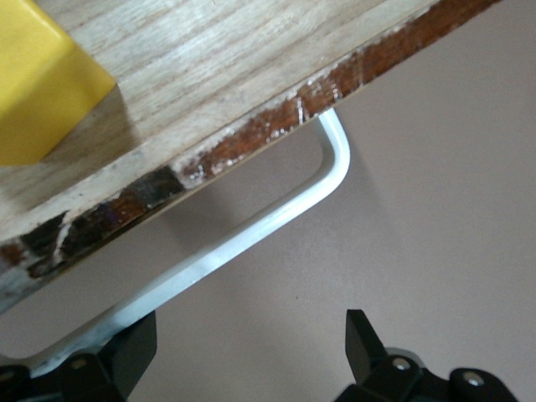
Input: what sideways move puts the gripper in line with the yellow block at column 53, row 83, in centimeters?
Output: That's 5.4 centimeters left.
